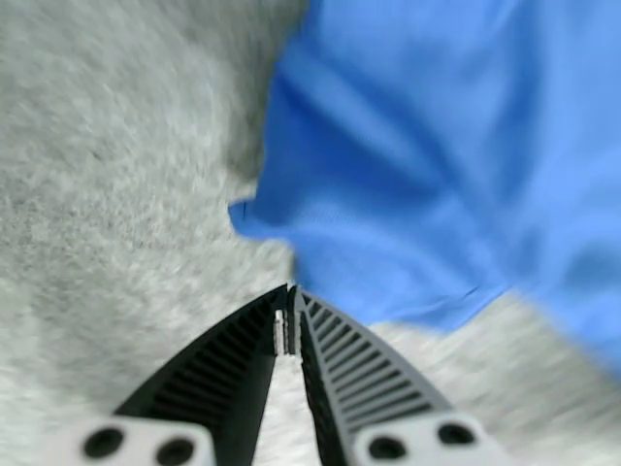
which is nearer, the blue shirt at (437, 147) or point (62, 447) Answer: Point (62, 447).
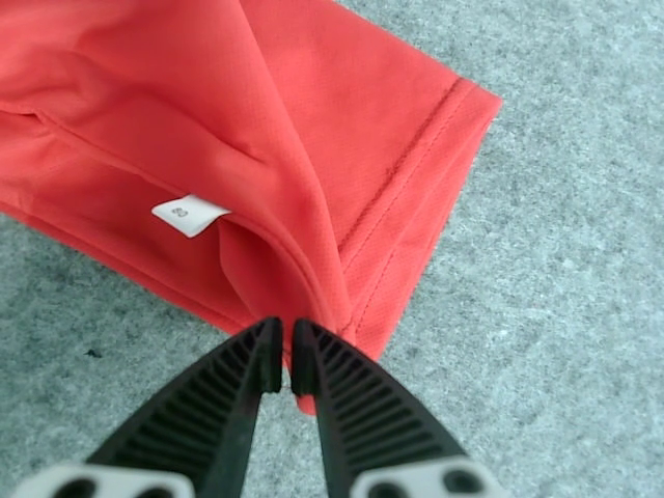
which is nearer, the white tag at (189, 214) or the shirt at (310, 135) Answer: The white tag.
